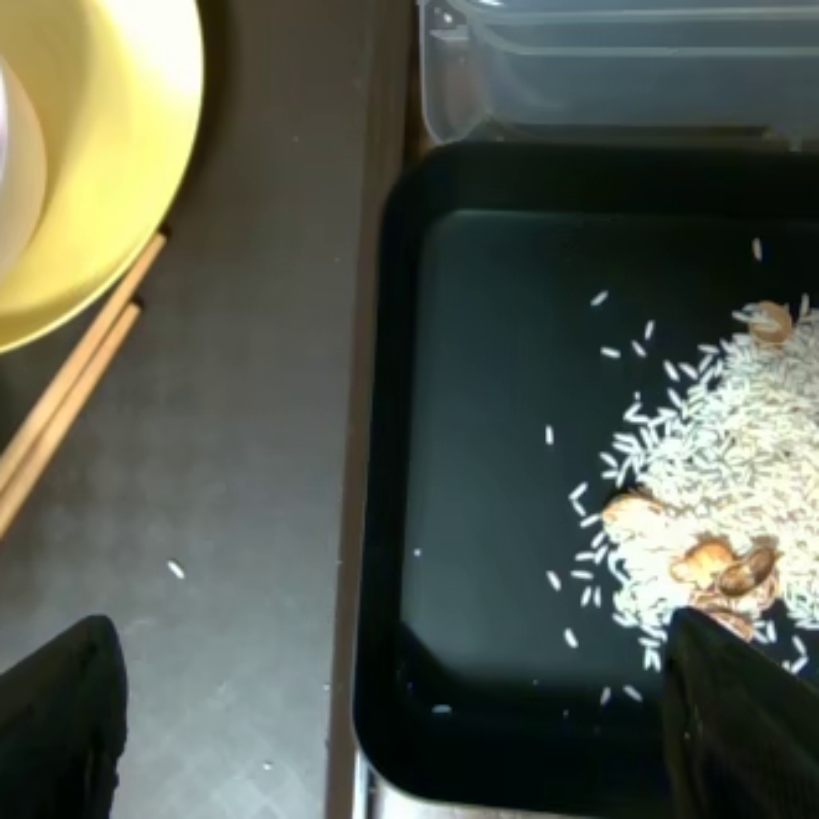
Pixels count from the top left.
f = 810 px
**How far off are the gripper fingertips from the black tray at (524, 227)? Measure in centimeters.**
19.7cm

